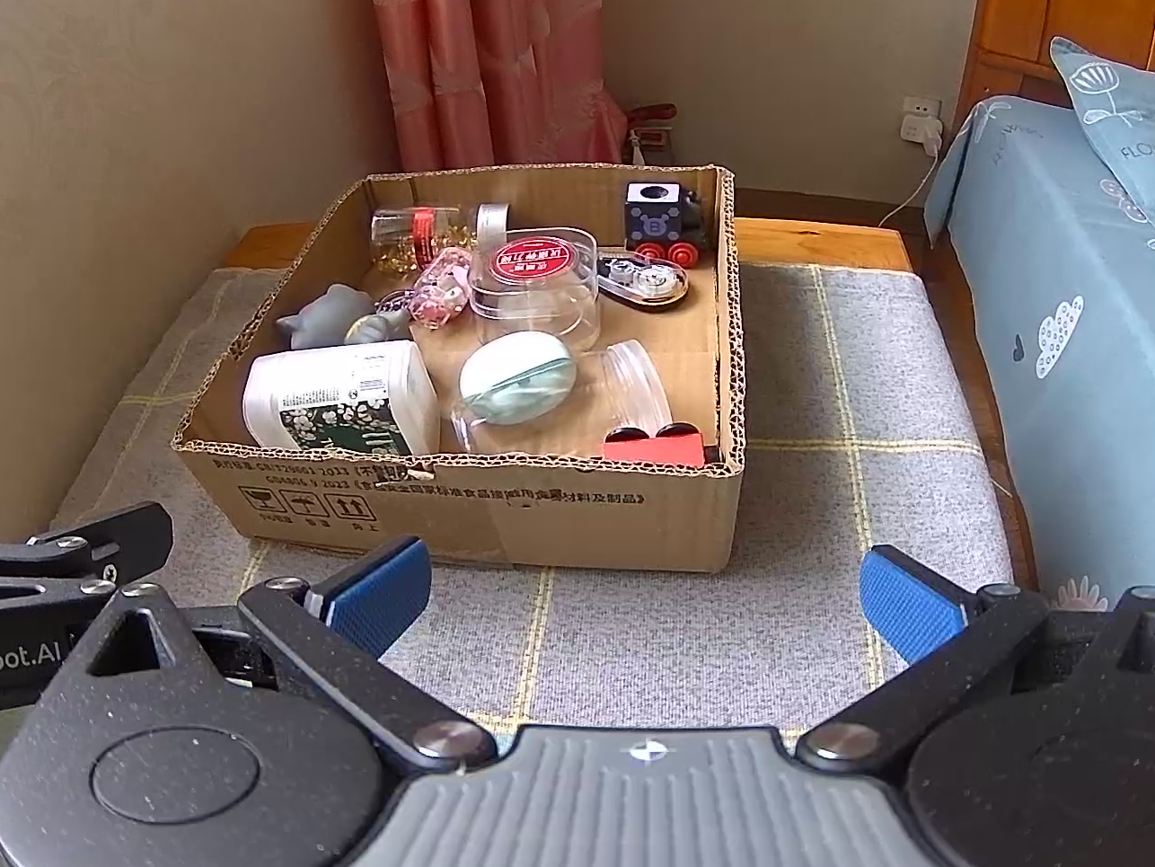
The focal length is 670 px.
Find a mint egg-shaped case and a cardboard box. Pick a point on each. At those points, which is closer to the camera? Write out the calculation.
Mint egg-shaped case: pixel (518, 377), depth ≈ 32.9 cm
Cardboard box: pixel (491, 508), depth ≈ 25.9 cm
Depths: 25.9 < 32.9
Closer: cardboard box
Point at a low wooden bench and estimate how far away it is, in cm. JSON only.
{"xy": [815, 243], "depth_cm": 48.2}
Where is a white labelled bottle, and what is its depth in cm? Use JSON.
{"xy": [343, 400], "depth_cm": 27.3}
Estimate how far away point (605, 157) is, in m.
1.142
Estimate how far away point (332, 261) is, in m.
0.390
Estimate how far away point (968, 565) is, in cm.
29.3
